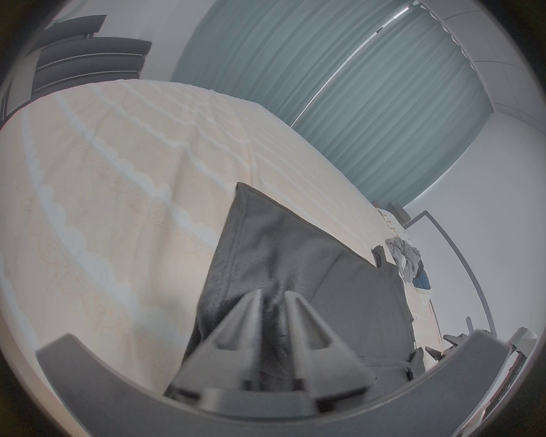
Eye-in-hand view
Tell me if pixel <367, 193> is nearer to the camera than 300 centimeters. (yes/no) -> yes
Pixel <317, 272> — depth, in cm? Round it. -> approx. 16 centimeters
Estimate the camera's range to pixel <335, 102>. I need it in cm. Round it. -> approx. 111 centimeters
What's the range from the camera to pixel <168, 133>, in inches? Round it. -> approx. 6 inches
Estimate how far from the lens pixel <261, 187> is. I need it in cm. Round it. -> approx. 22 centimeters
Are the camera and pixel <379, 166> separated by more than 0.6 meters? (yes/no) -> yes
